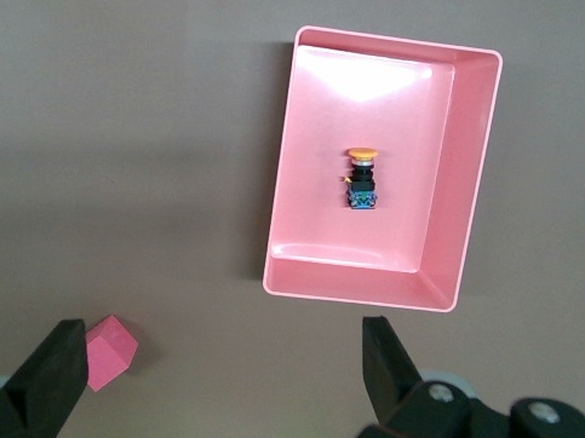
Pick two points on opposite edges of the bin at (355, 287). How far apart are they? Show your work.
Real size ≈ 25.3 cm
Edges: (279, 158), (478, 185)
Apparent size = √((478 − 279)² + (185 − 158)²) = 201 px
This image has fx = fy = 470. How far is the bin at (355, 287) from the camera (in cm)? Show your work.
Distance from the camera = focal length × real size / apparent size = 470 × 25.3 / 201 = 59.2 cm
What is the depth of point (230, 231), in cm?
66.1
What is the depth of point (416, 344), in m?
0.69
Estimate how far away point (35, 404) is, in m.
0.12
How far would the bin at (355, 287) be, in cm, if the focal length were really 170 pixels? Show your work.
Distance from the camera = focal length × real size / apparent size = 170 × 25.3 / 201 = 21.4 cm
